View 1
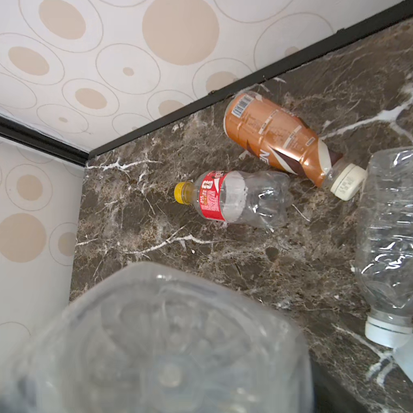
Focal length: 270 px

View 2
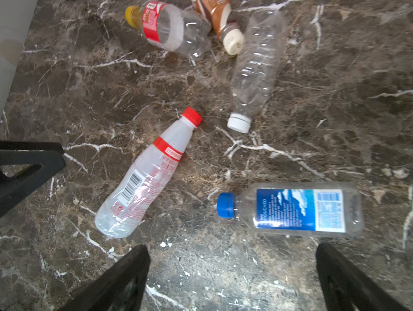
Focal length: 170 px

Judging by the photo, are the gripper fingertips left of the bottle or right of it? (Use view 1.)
Left

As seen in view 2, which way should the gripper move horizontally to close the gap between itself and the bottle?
Left

